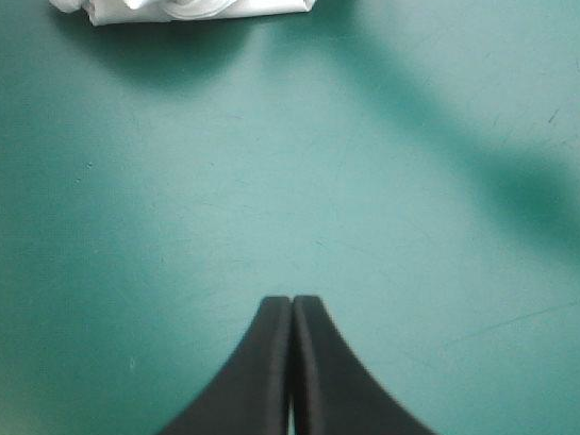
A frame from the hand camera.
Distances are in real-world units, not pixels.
The spot at (x=550, y=255) and the spot at (x=243, y=316) sit about 23.0 cm from each other.
Depth-wise, of the spot at (x=126, y=399) and the spot at (x=503, y=253), the nearer is the spot at (x=126, y=399).
The spot at (x=550, y=255) sits 39.4 cm from the camera.
The segment joining the spot at (x=126, y=399) and the spot at (x=206, y=226) has a length of 12.2 cm.
From the camera's viewpoint, the closer of the spot at (x=431, y=275) and the spot at (x=528, y=46) is the spot at (x=431, y=275).
